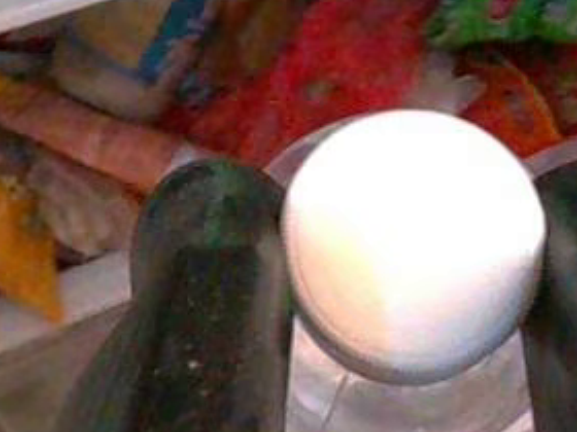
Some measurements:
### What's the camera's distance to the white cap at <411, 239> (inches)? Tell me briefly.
About 3.4 inches.

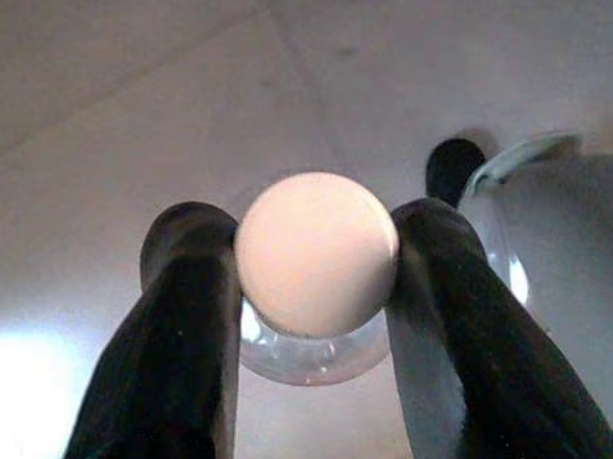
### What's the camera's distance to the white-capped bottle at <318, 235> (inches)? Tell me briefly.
About 3.4 inches.

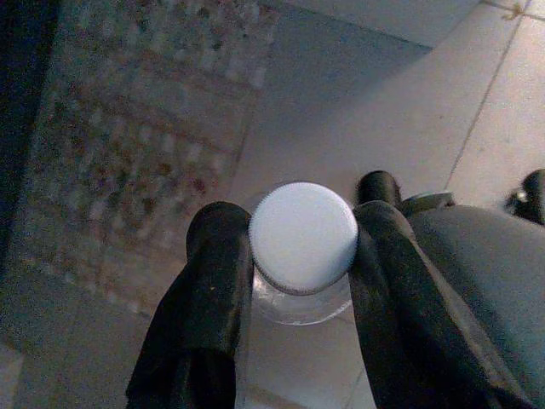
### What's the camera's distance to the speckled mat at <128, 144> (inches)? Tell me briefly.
About 25.6 inches.

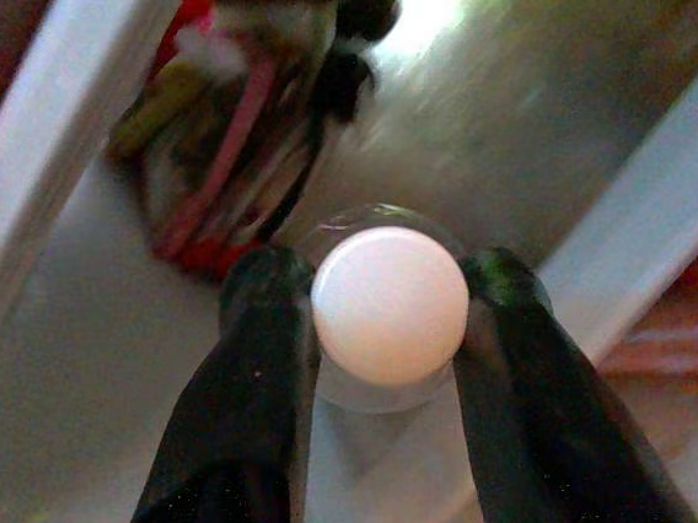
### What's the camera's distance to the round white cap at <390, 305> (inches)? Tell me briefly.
About 3.2 inches.

